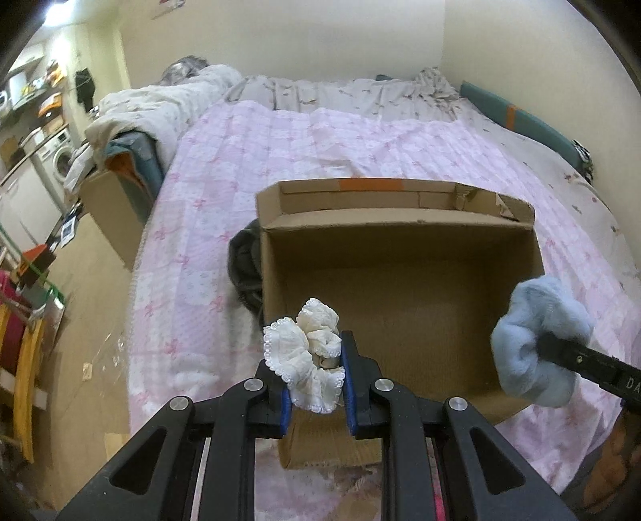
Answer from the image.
what's the real distance the spot at (320, 145) to the spot at (204, 86)
Give it in inches. Roughly is fine.
21 inches

Judging from the image, how far is the spot at (420, 285) from the spot at (369, 344), in inches? Roughly is fine.
4 inches

Point to a pink quilt, then give the depth in inches.
(320, 152), 22 inches

